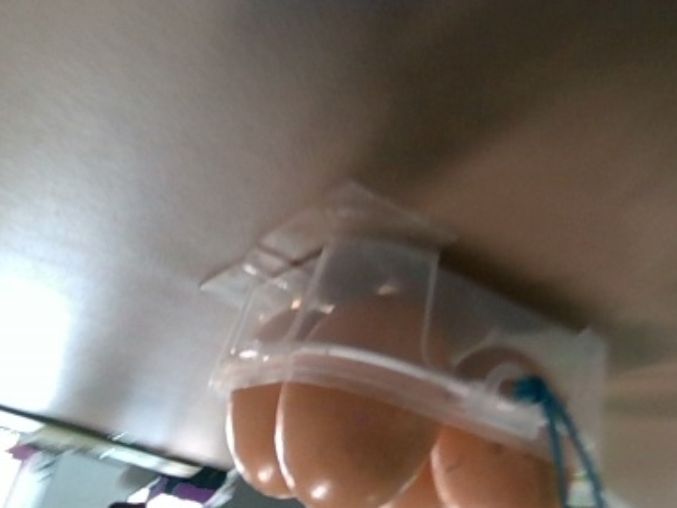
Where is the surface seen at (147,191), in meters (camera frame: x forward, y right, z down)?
(0.197, -0.051, -0.017)

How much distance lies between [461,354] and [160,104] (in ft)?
0.304

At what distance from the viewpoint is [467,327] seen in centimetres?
18.1

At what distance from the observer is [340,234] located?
183 millimetres

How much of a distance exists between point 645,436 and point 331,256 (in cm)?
18.0

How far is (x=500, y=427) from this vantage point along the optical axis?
0.572 feet

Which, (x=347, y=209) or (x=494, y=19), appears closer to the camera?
(x=494, y=19)

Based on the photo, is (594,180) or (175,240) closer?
(594,180)

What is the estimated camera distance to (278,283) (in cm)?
21.5

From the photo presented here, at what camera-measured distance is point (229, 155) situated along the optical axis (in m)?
0.164

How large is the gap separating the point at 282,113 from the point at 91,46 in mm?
38

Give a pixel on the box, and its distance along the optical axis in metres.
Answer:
(369,354), 0.165 metres

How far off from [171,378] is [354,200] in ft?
1.153

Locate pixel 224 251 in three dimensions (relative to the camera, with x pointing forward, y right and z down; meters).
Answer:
(0.223, -0.035, -0.001)

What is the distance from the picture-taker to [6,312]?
1.401 ft

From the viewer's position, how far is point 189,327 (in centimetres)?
33.1

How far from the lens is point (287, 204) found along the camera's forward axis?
17.8cm

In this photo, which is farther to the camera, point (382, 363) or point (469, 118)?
point (382, 363)
